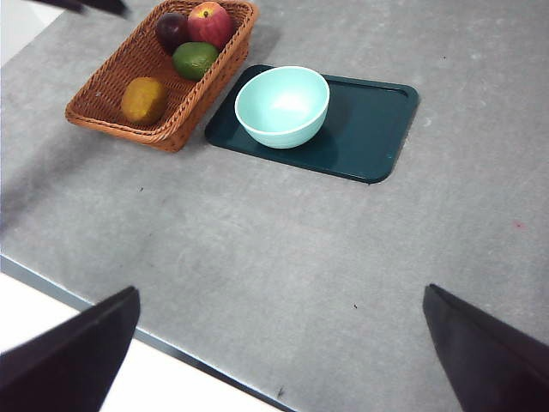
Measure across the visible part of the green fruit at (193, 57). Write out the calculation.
True size ≈ 5.9 cm
Opposite edges: (180, 74), (205, 42)
Size in pixels = √((205 − 180)² + (74 − 42)²) = 41 px
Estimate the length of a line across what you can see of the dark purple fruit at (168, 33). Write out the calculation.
True size ≈ 5.2 cm
Opposite edges: (156, 35), (187, 31)
Size in pixels = √((187 − 156)² + (35 − 31)²) = 31 px
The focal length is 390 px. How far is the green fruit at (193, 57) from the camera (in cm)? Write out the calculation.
Depth = focal length × true size / size in pixels = 390 × 5.9 / 41 = 56.1 cm
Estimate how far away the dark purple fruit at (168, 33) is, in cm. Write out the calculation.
Depth = focal length × true size / size in pixels = 390 × 5.2 / 31 = 65.4 cm
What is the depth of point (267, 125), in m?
0.525
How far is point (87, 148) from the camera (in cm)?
59.0
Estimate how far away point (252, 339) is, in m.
0.389
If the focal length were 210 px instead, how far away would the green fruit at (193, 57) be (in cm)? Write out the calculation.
Depth = focal length × true size / size in pixels = 210 × 5.9 / 41 = 30.2 cm
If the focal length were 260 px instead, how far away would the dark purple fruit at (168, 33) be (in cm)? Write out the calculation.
Depth = focal length × true size / size in pixels = 260 × 5.2 / 31 = 43.6 cm
